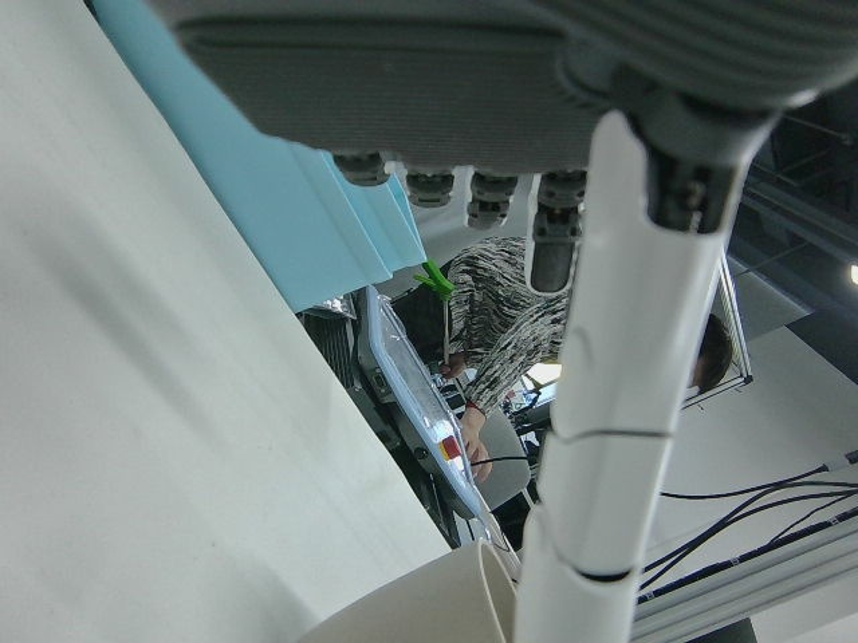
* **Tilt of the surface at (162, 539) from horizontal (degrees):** 0°
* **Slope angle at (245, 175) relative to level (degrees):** 88°
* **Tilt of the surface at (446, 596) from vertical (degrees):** 2°
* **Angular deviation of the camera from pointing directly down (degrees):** 83°
